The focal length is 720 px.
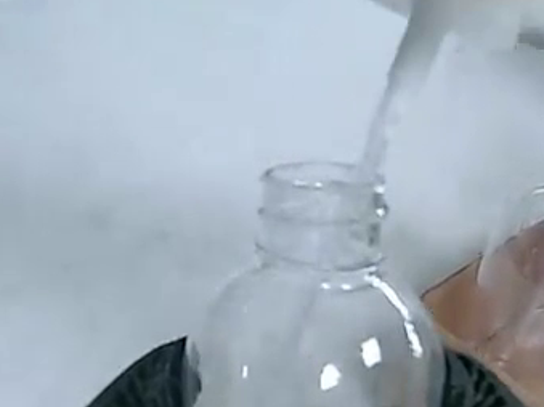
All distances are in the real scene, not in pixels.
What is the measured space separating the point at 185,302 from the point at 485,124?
215mm

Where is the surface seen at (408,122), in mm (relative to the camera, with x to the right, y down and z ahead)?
(76, -45, 403)

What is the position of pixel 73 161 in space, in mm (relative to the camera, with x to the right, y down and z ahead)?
(-94, -20, 354)

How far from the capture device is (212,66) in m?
0.441

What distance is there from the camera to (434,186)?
35.6 centimetres

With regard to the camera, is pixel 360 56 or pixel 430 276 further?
pixel 360 56

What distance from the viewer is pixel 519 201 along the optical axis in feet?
1.150

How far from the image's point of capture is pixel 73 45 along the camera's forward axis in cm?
45.0

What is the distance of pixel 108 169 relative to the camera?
351 millimetres

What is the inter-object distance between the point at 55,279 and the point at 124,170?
7.8 cm

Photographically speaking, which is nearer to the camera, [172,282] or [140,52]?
[172,282]

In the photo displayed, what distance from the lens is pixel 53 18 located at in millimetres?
478

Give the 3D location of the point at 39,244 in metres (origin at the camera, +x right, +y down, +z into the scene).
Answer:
(-0.095, 0.017, 0.305)

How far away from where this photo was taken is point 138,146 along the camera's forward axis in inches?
14.48

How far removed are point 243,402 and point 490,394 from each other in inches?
1.60

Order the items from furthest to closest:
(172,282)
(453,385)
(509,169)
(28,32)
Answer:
(28,32) > (509,169) > (172,282) > (453,385)

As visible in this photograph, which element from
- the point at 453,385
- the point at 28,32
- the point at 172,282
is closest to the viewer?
the point at 453,385

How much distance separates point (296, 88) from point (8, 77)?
158mm

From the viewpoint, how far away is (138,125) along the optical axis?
383 mm

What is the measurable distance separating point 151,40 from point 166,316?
0.781 feet

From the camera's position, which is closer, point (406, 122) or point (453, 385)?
point (453, 385)

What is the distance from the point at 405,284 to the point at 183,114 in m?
0.162

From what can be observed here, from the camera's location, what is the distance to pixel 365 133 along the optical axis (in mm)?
392
